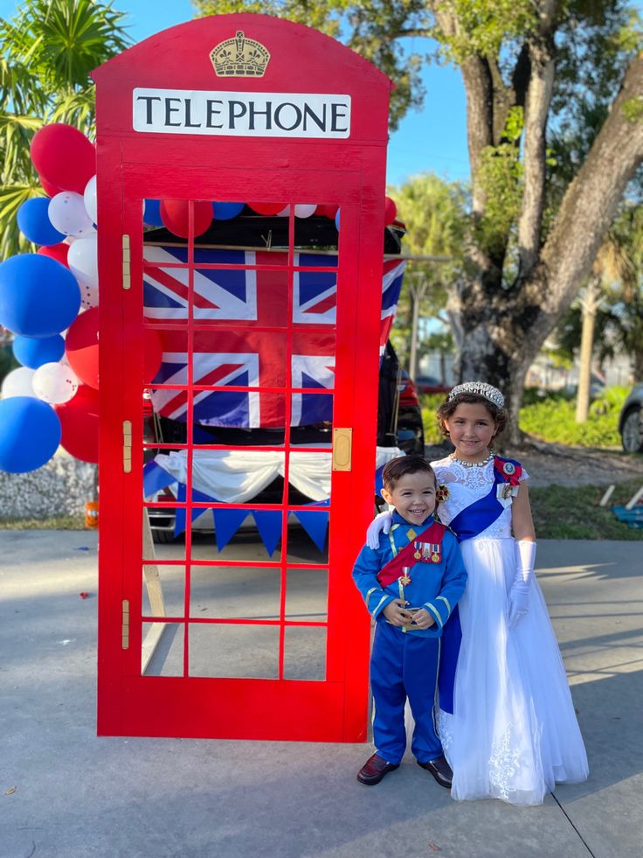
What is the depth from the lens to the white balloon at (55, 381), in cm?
407.4
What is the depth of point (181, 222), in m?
3.57
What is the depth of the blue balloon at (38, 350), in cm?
423.0
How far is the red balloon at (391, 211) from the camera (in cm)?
418.0
